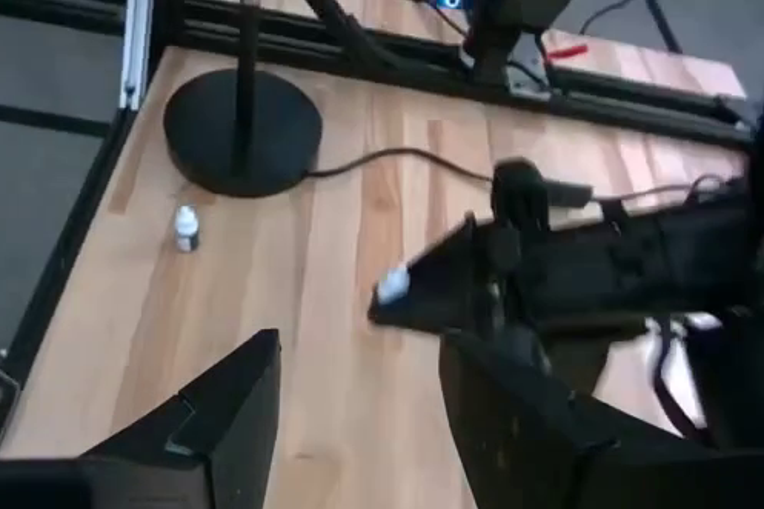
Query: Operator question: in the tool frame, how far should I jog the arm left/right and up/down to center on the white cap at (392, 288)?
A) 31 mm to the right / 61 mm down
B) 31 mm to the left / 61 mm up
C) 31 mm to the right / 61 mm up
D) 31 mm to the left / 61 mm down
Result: A)
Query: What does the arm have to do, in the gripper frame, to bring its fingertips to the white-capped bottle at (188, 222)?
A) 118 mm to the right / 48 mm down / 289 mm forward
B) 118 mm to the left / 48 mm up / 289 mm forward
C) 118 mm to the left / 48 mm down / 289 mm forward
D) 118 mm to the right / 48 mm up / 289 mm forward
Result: C)
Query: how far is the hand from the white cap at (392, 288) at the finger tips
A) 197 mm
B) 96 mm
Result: A)
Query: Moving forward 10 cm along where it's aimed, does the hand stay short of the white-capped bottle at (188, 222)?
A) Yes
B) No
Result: A)
